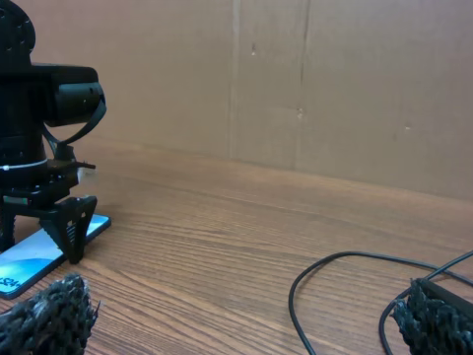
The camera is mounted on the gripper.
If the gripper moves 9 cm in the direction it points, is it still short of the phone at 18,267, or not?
Yes
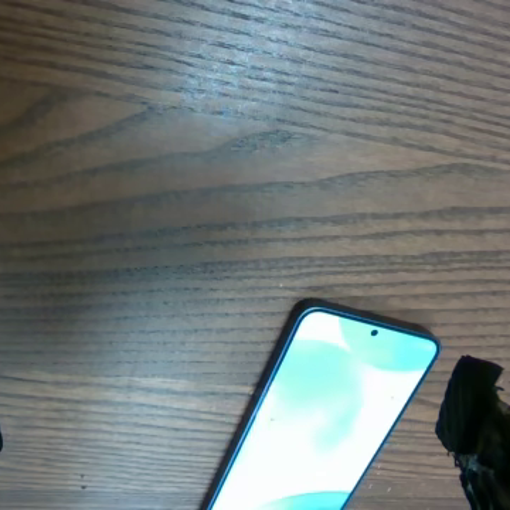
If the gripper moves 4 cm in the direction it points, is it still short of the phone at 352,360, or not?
Yes
